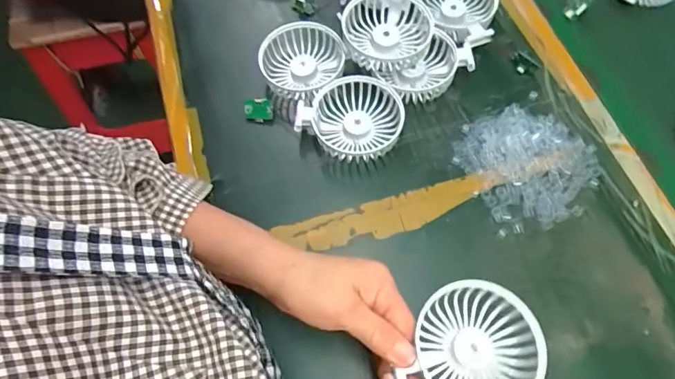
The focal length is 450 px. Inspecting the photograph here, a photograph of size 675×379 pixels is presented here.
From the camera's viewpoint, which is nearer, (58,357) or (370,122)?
(58,357)

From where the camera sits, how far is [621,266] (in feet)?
1.291

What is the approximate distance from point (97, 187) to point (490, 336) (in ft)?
0.953

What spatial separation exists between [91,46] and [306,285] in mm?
804

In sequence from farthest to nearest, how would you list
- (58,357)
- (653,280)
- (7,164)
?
(653,280) > (7,164) > (58,357)

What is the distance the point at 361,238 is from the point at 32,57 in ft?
2.878

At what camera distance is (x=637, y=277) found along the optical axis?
0.388 metres

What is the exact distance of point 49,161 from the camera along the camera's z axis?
0.883 ft

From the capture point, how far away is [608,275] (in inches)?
15.39

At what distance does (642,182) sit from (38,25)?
985 mm

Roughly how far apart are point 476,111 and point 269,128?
219 millimetres

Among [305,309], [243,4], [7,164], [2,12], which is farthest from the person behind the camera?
[2,12]

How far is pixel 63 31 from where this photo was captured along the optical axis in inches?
33.22

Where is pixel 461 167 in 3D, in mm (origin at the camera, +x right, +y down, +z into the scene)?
(122, -21, 447)

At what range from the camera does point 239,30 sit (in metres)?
0.564

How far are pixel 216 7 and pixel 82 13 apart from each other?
1.541 ft

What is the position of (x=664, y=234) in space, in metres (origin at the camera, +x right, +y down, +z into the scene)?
(0.293, 0.041, 0.407)

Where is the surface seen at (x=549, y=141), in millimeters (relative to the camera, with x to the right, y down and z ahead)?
(207, -47, 445)

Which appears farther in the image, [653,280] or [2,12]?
[2,12]

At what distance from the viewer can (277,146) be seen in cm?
49.0

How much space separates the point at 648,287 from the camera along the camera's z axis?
1.261 feet

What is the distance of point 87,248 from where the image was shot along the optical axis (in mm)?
247

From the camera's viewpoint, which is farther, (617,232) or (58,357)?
(617,232)
